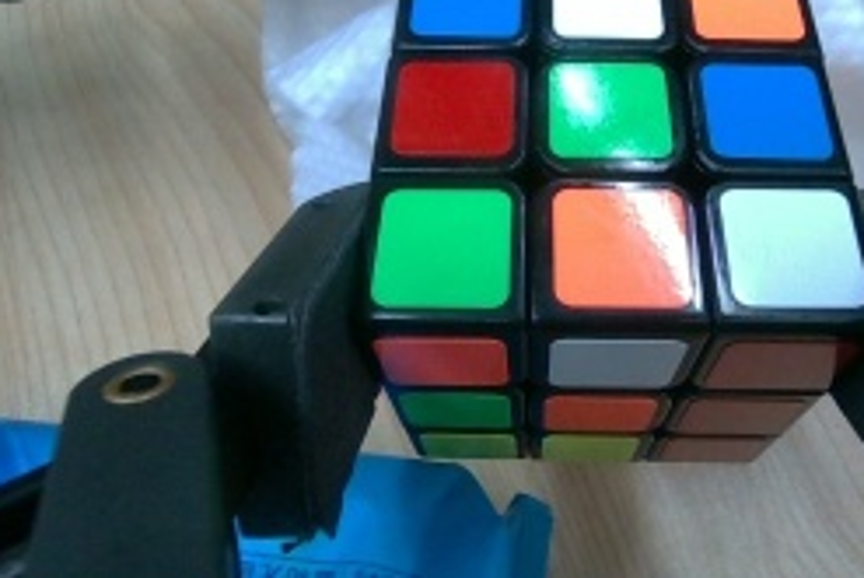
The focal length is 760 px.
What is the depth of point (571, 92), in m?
0.084
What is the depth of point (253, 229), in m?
0.204
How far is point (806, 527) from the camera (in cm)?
16.1
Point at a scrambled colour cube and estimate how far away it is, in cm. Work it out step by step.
Location: (617, 190)
Endpoints: (370, 205), (856, 216)
Apparent size = sqrt((856 - 370)^2 + (216 - 205)^2) = 486 px
Physical size: about 4.8 cm
Depth = focal length * physical size / apparent size = 760 * 4.8 / 486 = 7.5 cm
